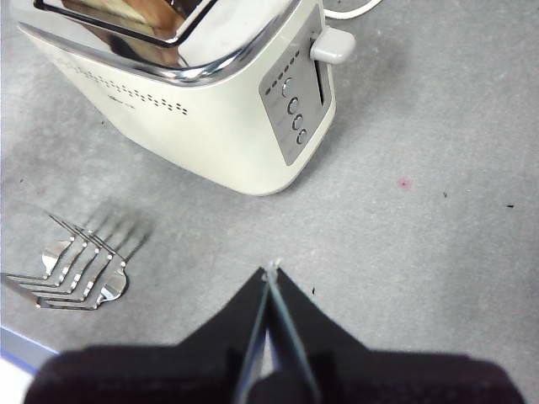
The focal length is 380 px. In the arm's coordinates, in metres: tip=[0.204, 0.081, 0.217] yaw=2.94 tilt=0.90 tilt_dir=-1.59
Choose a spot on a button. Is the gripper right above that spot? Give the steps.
Button: at (293, 106)
Spot straight below the gripper: (329, 353)
Offset right in the picture ≈ -0.007 m
Offset up in the picture ≈ 0.166 m
Picture right, in the arm's axes = (cos(yaw), sin(yaw)) = (cos(2.94), sin(2.94)) = (-0.980, 0.200)
Picture up, in the arm's axes = (-sin(yaw), cos(yaw)) = (-0.200, -0.980)
Move = offset right · picture right + offset up · picture up = -0.007 · (-0.980, 0.200) + 0.166 · (-0.200, -0.980) = (-0.026, -0.164) m
New position = tip + move = (0.204, 0.081) + (-0.026, -0.164) = (0.178, -0.083) m
Distance to move = √((-0.026)² + (-0.164)²) = 0.166 m
Lined up (within 0.02 m)? 0.166 ≥ 0.02, so no
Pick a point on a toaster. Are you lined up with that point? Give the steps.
Toaster: at (210, 125)
Spot straight below the gripper: (329, 353)
Offset right in the picture ≈ -0.063 m
Offset up in the picture ≈ 0.134 m
Picture right, in the arm's axes = (cos(yaw), sin(yaw)) = (cos(2.94), sin(2.94)) = (-0.980, 0.200)
Picture up, in the arm's axes = (-sin(yaw), cos(yaw)) = (-0.200, -0.980)
Move = offset right · picture right + offset up · picture up = -0.063 · (-0.980, 0.200) + 0.134 · (-0.200, -0.980) = (0.035, -0.144) m
New position = tip + move = (0.204, 0.081) + (0.035, -0.144) = (0.239, -0.063) m
Distance to move = √(0.035² + (-0.144)²) = 0.148 m
Lined up (within 0.02 m)? 0.148 ≥ 0.02, so no
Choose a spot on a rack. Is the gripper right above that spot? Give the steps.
Rack: at (76, 269)
Spot straight below the gripper: (329, 353)
Offset right in the picture ≈ -0.257 m
Offset up in the picture ≈ 0.086 m
Picture right, in the arm's axes = (cos(yaw), sin(yaw)) = (cos(2.94), sin(2.94)) = (-0.980, 0.200)
Picture up, in the arm's axes = (-sin(yaw), cos(yaw)) = (-0.200, -0.980)
Move = offset right · picture right + offset up · picture up = -0.257 · (-0.980, 0.200) + 0.086 · (-0.200, -0.980) = (0.235, -0.136) m
New position = tip + move = (0.204, 0.081) + (0.235, -0.136) = (0.439, -0.055) m
Distance to move = √(0.235² + (-0.136)²) = 0.272 m
Lined up (within 0.02 m)? 0.272 ≥ 0.02, so no
